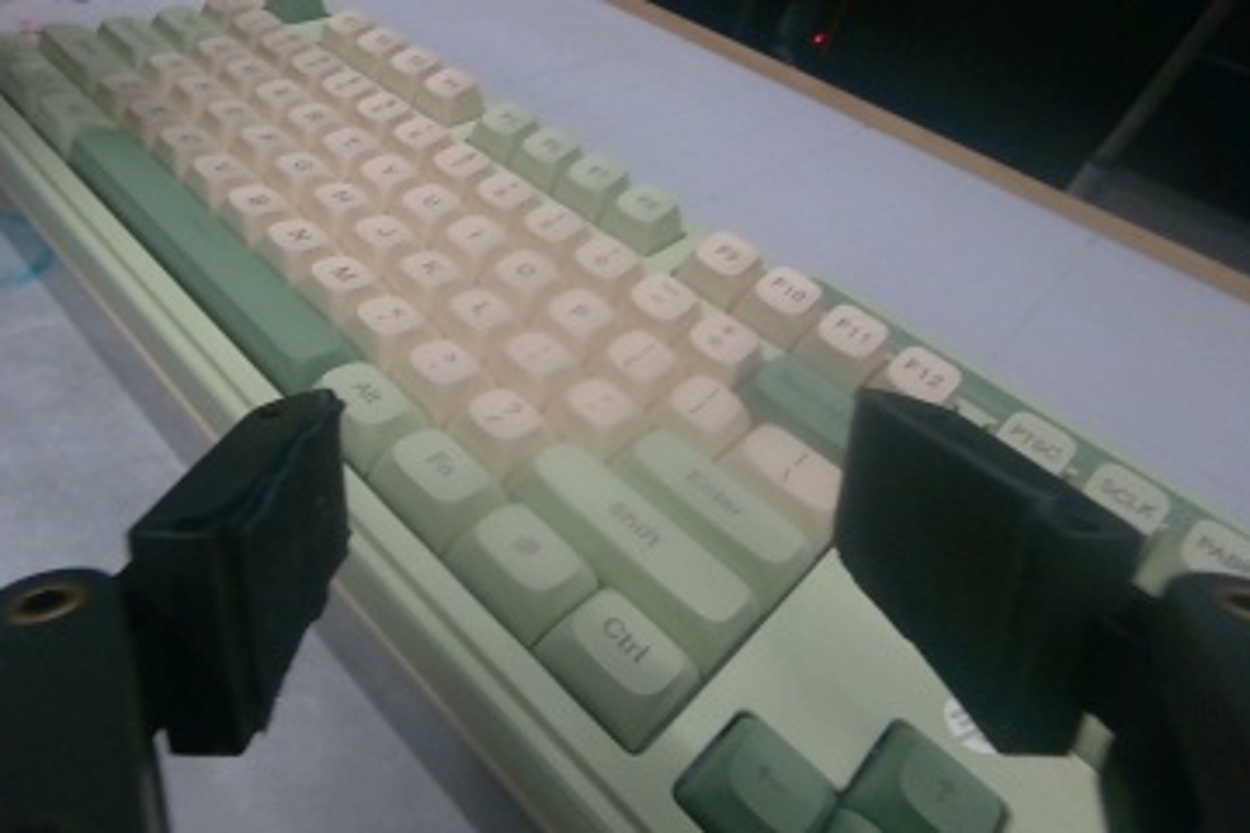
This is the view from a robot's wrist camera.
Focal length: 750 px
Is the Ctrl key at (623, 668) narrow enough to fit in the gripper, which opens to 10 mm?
Nope.
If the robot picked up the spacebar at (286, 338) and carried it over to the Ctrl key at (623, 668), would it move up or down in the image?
Down.
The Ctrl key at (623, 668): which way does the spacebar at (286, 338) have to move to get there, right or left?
Right.
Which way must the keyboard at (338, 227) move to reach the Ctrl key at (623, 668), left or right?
Right.
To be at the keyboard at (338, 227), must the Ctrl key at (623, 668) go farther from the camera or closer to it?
Farther.
